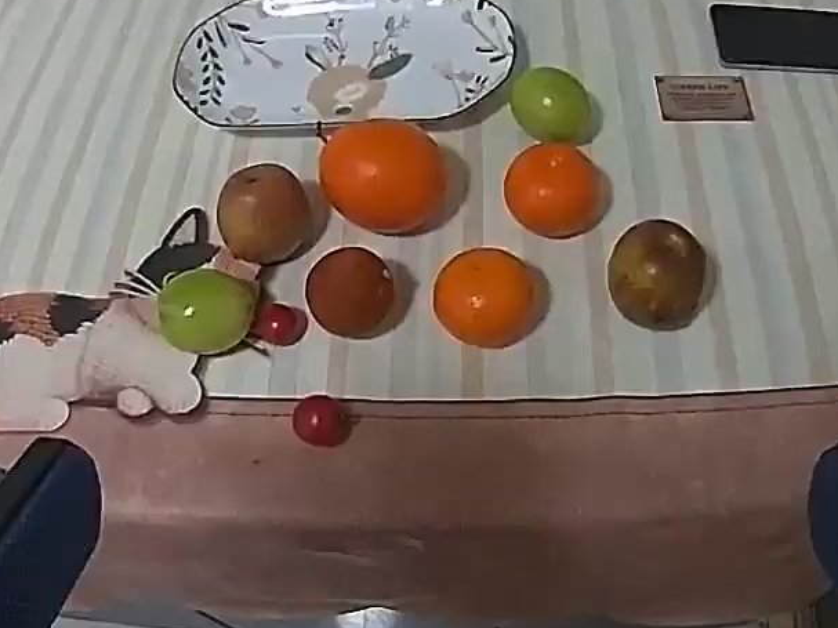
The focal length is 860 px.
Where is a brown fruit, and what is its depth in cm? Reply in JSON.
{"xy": [655, 275], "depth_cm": 50.6}
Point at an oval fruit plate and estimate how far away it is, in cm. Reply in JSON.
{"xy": [378, 51], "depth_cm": 69.8}
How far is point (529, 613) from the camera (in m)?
0.57
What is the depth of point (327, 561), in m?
0.50
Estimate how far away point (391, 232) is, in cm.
59.1
